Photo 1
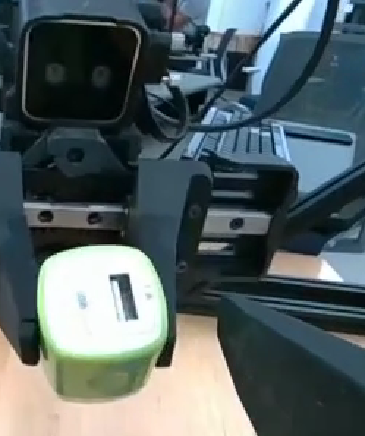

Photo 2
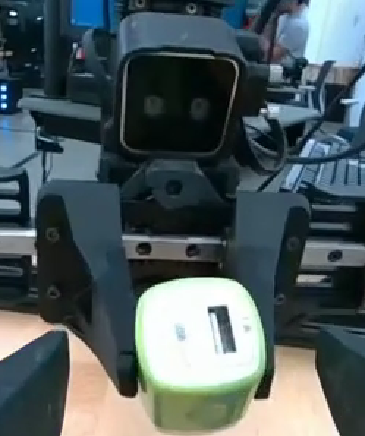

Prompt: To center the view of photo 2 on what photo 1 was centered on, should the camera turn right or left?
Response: right

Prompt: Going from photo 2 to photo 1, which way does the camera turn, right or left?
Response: right

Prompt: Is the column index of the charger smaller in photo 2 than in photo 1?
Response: no

